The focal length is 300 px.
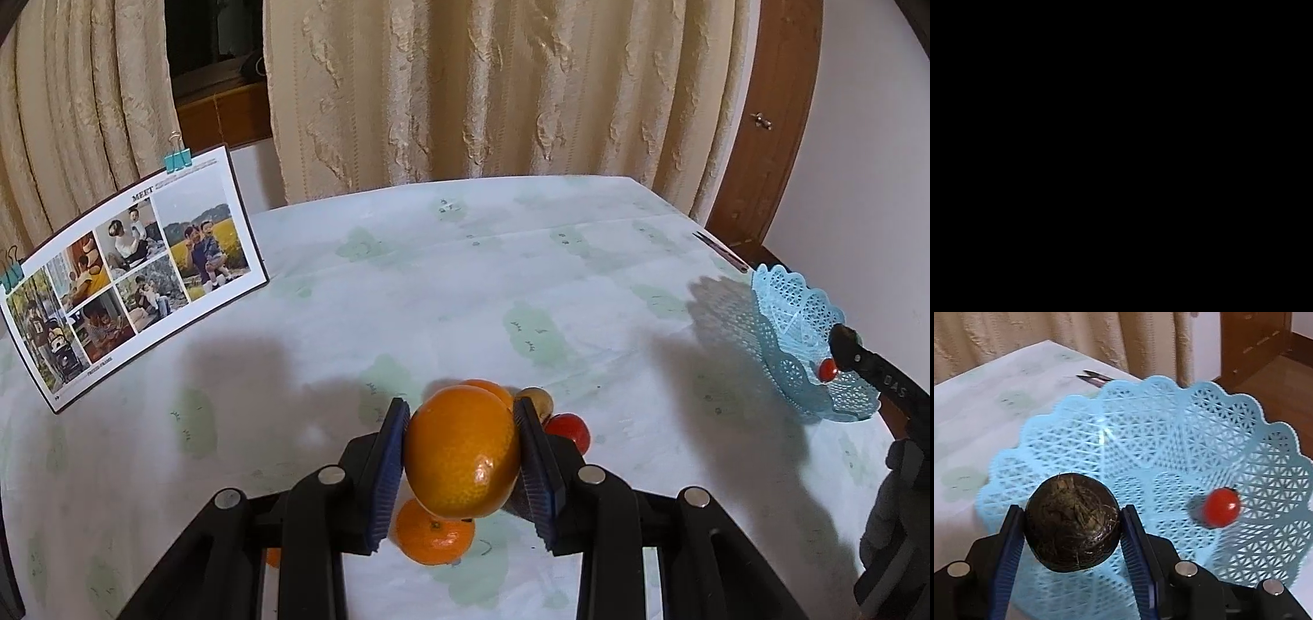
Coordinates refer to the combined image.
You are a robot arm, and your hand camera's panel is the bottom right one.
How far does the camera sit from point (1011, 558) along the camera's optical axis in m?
0.092

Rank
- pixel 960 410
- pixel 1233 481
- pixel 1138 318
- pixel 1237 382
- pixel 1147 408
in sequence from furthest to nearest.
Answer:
pixel 1237 382 > pixel 1138 318 > pixel 960 410 > pixel 1147 408 > pixel 1233 481

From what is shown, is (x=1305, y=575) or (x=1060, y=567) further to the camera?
(x=1305, y=575)

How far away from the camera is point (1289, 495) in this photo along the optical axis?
171mm

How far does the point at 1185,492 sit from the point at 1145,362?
2.533ft

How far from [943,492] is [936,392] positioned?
249 mm

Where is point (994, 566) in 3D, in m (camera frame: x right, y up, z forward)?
(-0.036, -0.030, 0.077)

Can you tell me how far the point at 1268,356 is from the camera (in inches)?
71.52

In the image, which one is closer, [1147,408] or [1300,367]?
[1147,408]

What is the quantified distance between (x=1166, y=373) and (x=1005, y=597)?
3.201 feet

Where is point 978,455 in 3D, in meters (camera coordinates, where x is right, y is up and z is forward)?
(-0.157, 0.010, 0.298)

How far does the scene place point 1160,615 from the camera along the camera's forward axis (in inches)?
2.73

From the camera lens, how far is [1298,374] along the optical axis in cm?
179.1

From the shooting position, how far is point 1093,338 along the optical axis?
82.4cm

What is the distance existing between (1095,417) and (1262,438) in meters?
0.142

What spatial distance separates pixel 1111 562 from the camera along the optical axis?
18.5cm

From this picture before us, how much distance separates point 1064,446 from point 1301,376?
2.120m

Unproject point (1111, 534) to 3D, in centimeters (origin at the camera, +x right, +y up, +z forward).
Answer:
(-0.4, -2.6, 11.3)

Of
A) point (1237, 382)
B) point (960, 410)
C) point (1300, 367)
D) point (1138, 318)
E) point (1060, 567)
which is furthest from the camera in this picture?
point (1300, 367)

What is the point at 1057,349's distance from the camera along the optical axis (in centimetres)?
48.6

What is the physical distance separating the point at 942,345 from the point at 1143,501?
681 mm

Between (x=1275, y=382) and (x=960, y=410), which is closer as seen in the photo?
(x=960, y=410)

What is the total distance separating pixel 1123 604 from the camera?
15.2cm
